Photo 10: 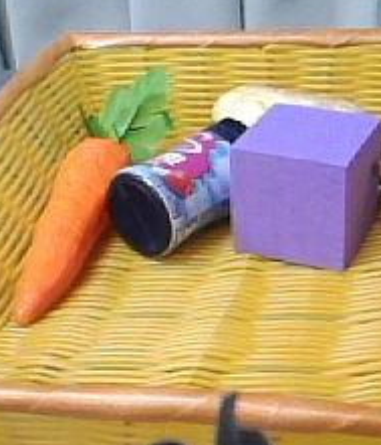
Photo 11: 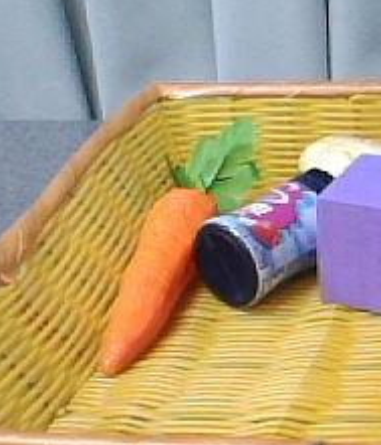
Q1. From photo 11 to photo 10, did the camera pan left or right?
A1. right

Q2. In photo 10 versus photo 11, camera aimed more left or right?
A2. right

